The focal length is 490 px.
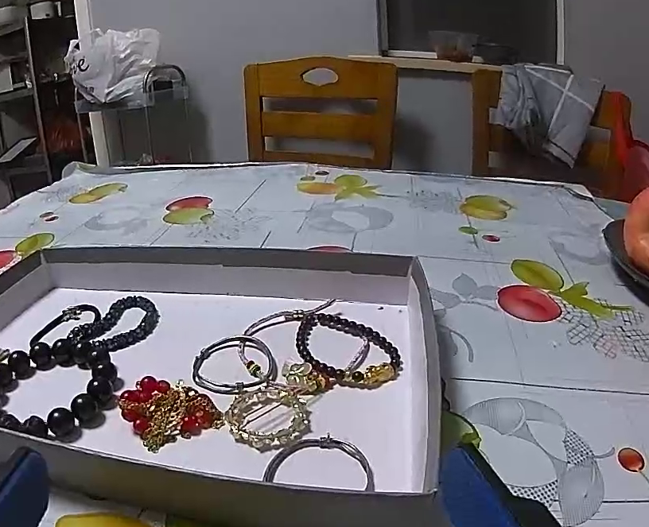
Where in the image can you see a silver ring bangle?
[318, 461]

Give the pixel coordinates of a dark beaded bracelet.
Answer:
[127,318]

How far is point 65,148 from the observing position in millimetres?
2352

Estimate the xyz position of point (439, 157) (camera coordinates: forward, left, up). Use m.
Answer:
(1.372, -0.337, 0.307)

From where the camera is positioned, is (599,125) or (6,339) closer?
(6,339)

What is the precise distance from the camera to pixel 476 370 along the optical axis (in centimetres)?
27.7

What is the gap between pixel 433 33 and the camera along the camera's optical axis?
4.132ft

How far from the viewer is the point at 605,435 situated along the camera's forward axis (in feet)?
0.727

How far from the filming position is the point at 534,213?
53.6 centimetres

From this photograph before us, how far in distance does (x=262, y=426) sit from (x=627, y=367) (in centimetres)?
23.9

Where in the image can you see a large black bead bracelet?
(52,389)

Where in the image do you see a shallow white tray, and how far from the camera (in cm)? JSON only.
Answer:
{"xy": [429, 354], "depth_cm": 23.5}

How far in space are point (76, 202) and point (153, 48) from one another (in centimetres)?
81.2

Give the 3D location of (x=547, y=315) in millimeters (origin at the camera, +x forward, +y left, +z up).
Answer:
(334, -166, -33)

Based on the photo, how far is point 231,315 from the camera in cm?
32.2

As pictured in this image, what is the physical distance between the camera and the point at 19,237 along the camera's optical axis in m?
0.483

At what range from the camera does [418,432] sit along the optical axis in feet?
0.709

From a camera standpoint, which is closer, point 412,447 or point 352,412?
point 412,447

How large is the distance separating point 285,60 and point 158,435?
4.267 feet

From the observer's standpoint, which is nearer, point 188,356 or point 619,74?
point 188,356

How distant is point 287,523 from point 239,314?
0.583 ft
